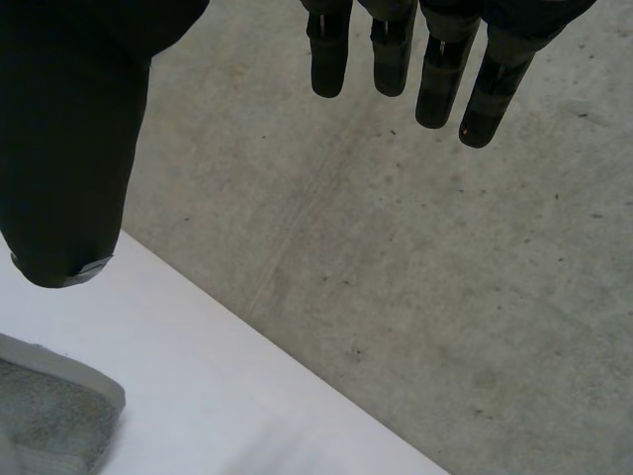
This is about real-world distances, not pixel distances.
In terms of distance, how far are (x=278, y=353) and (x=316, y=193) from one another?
0.948 ft

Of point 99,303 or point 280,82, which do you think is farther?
point 280,82

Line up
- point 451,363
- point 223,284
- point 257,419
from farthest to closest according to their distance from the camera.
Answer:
point 223,284 > point 451,363 > point 257,419

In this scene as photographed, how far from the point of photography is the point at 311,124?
701 mm

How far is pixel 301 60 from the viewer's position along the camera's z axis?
2.335 feet

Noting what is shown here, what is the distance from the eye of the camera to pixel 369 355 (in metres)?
0.652

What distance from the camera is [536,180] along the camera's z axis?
576mm

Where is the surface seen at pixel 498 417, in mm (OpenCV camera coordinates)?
(281, 276, 583)

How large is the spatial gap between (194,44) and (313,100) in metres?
0.299

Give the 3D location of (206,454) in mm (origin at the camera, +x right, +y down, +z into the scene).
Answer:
(-108, 222, 390)

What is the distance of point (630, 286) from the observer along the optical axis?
53.3 cm

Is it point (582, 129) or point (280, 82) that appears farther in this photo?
point (280, 82)

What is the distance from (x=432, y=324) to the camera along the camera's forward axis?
620 millimetres

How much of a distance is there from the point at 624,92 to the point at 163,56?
822mm

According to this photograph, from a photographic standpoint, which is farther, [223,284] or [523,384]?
[223,284]

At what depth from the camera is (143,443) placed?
36.3 centimetres

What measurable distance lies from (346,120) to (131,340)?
0.480 m

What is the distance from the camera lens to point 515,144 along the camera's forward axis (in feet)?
1.926

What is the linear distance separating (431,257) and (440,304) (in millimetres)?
75

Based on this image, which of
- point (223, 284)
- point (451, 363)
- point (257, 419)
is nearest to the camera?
point (257, 419)

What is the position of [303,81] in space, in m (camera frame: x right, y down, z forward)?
(-0.018, -0.278, 0.709)

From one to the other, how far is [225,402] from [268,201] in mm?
364

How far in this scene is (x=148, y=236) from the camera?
0.815 meters
